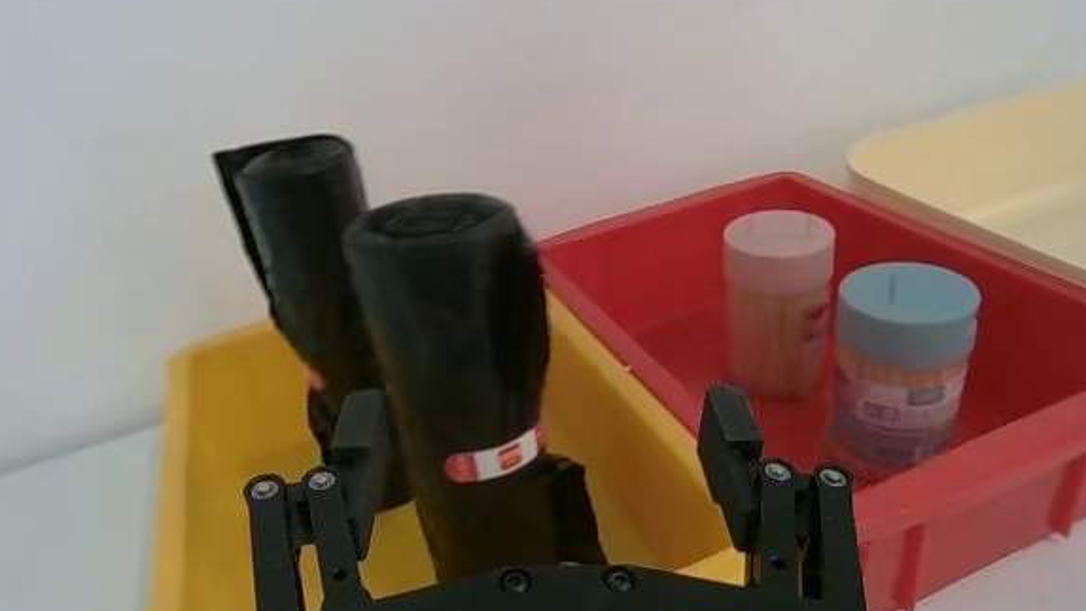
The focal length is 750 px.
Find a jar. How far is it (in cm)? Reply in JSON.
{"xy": [778, 260], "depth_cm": 34.6}
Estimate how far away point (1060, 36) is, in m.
0.571
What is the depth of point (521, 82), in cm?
41.5
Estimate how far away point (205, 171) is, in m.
0.379
